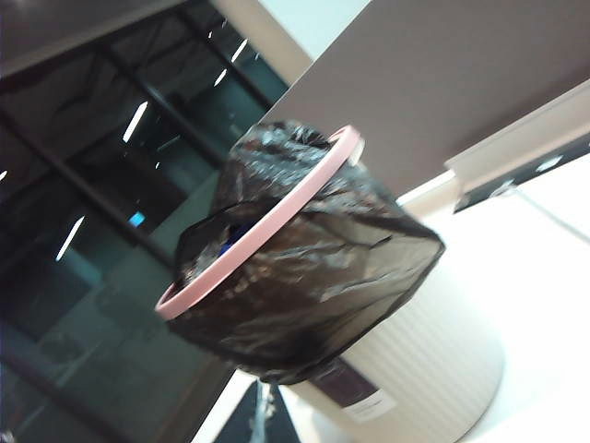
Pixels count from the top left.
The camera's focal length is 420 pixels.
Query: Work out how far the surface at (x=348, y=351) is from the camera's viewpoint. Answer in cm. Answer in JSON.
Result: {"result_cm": 33}
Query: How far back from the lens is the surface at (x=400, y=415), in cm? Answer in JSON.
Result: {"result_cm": 37}
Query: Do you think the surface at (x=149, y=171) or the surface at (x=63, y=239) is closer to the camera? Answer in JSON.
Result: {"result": "surface at (x=63, y=239)"}
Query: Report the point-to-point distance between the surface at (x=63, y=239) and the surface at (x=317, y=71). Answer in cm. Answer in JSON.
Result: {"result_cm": 281}
